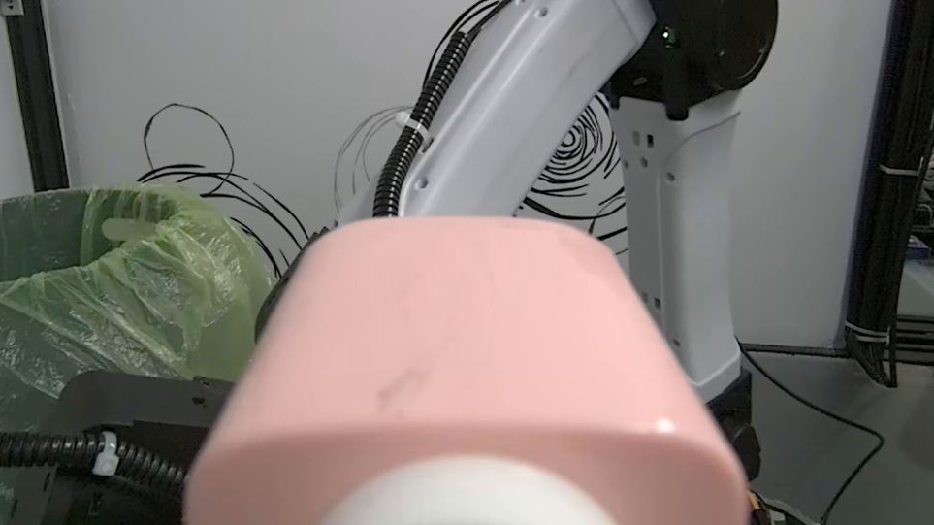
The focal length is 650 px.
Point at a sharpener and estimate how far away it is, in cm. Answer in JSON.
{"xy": [467, 406], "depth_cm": 6.6}
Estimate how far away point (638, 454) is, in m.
0.065
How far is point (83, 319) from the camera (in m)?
0.369
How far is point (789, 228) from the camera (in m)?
0.748
